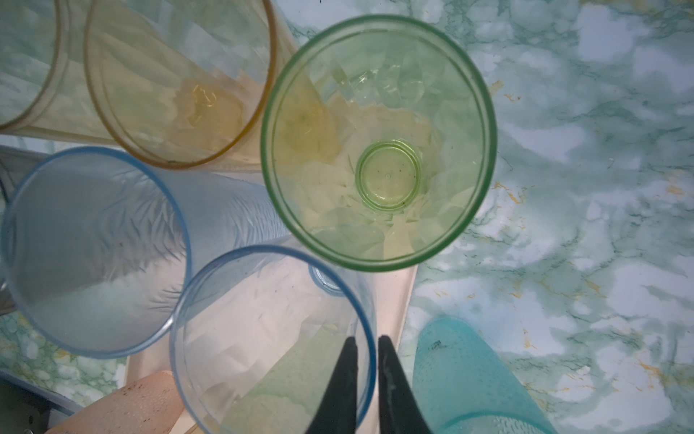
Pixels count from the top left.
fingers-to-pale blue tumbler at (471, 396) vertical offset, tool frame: 47 mm down
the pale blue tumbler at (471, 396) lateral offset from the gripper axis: 56 mm to the right
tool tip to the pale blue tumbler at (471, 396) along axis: 10 mm
